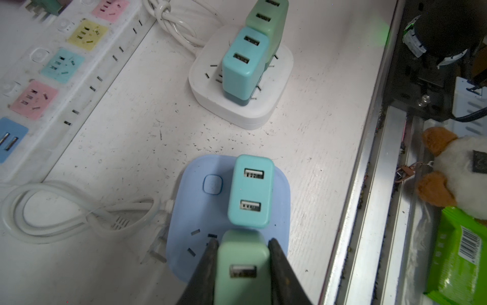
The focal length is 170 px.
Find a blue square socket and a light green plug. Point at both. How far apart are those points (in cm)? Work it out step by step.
Blue square socket: at (65, 62), depth ≈ 18.1 cm
Light green plug: at (242, 282), depth ≈ 7.8 cm
Difference in the image plane ≈ 23.6 cm
Depth difference = 18.1 - 7.8 = 10.3 cm
Total distance = √(difference in the image plane² + depth difference²) = √(23.6² + 10.3²) = 25.7 cm
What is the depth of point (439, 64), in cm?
20.9
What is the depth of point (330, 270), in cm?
16.0
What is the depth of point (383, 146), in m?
0.193
